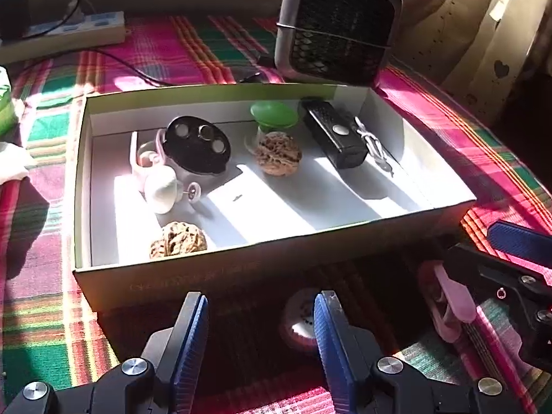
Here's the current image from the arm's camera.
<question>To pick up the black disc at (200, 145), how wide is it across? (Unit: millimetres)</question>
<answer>48 millimetres.</answer>
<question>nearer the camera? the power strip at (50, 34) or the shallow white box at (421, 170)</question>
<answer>The shallow white box.</answer>
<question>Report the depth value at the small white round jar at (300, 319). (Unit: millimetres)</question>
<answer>146 millimetres.</answer>
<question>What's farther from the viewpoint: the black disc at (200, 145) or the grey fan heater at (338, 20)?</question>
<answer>The grey fan heater.</answer>
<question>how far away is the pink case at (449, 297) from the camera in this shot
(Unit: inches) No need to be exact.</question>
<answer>6 inches.</answer>
